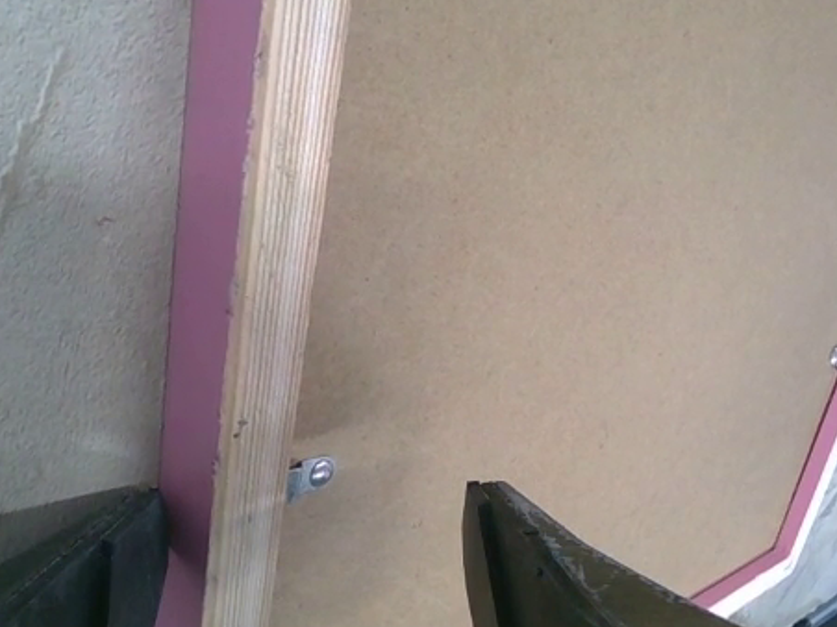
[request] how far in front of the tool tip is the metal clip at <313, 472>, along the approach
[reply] 16 millimeters
